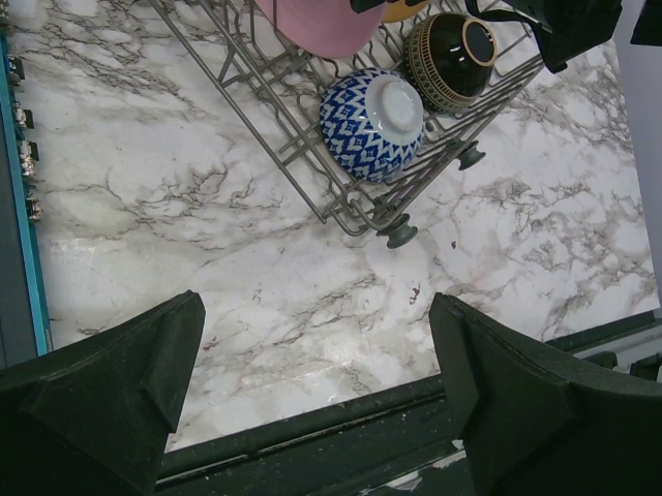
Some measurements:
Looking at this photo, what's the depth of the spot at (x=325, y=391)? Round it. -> 38cm
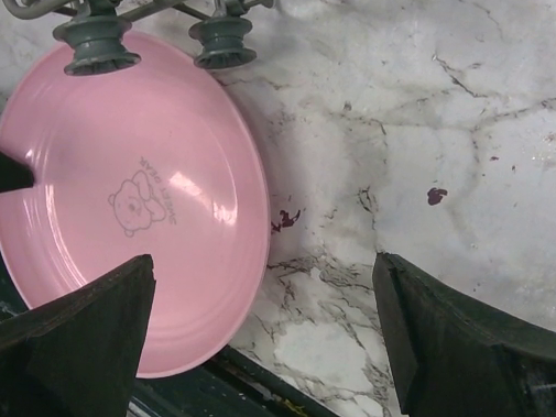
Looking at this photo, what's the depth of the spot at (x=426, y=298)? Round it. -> 10cm
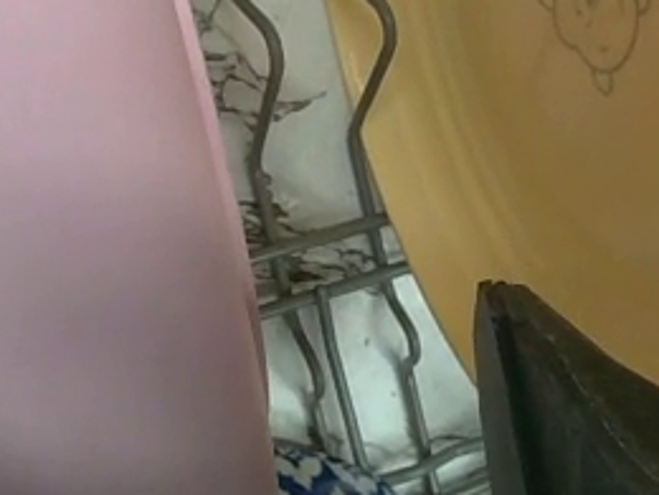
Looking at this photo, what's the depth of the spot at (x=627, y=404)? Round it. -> 10cm
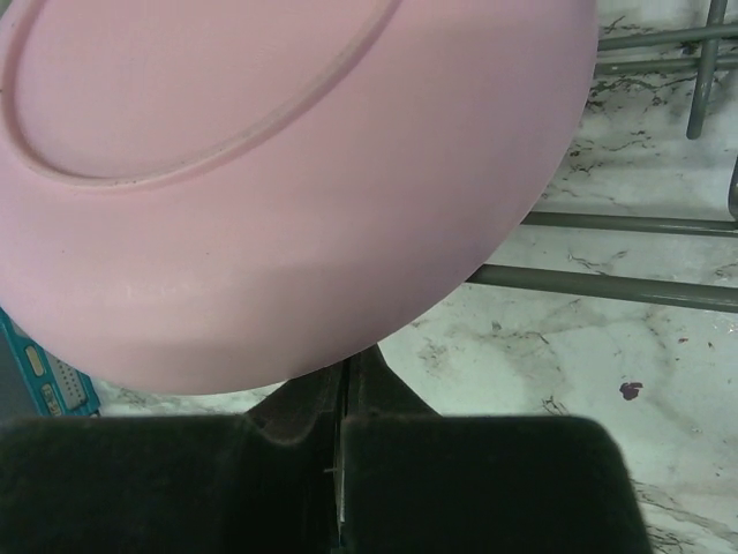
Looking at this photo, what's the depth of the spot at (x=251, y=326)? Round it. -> 9cm
